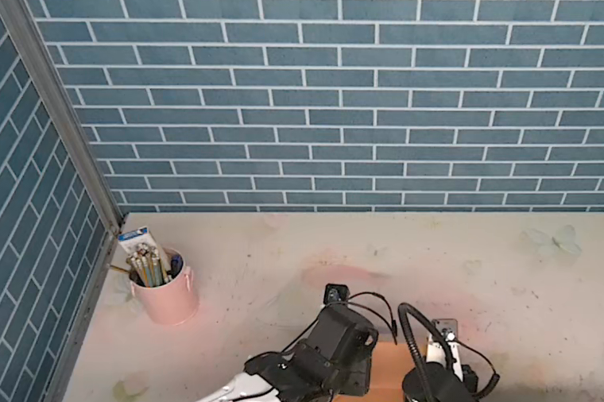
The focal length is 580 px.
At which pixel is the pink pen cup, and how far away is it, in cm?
(176, 301), 104.2 cm
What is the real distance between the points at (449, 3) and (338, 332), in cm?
57.8
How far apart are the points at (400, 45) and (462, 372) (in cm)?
54.6
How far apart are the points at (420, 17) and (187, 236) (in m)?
0.638
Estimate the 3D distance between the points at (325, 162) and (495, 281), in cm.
40.8
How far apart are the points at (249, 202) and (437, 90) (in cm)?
46.5
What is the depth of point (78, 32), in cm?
95.5
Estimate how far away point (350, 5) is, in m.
0.924
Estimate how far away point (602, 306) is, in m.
1.101
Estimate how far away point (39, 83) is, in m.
0.991
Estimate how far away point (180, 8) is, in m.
0.926
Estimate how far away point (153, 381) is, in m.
0.992
